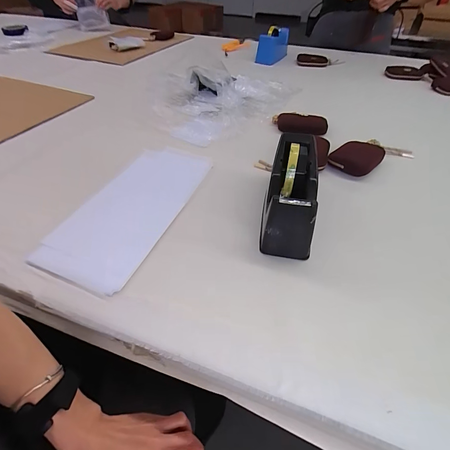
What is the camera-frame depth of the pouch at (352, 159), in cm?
58.1
